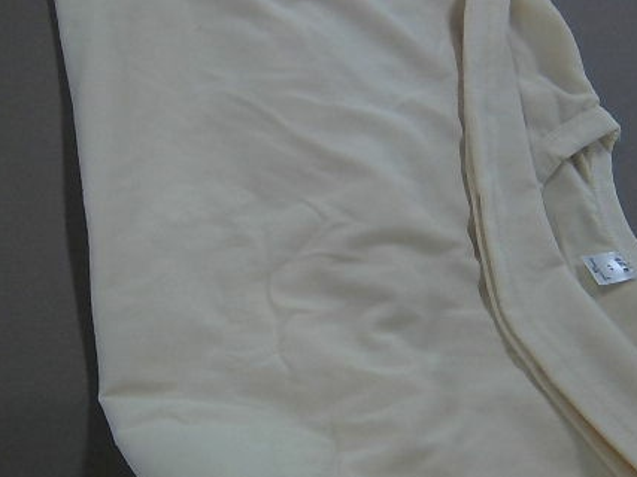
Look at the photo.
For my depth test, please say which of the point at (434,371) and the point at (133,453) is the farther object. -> The point at (434,371).
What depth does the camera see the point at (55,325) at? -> 28.0 cm.
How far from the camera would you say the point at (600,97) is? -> 42.8 cm.
